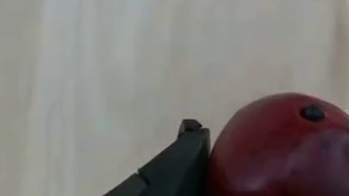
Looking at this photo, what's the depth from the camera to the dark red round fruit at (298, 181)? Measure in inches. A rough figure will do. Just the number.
3
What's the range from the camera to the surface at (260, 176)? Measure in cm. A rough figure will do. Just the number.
7
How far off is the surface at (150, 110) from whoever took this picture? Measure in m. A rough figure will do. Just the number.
0.18
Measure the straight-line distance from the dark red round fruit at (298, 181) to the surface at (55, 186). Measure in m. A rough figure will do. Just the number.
0.14
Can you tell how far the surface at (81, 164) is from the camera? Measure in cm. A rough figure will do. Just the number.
19
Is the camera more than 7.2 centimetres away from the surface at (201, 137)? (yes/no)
yes
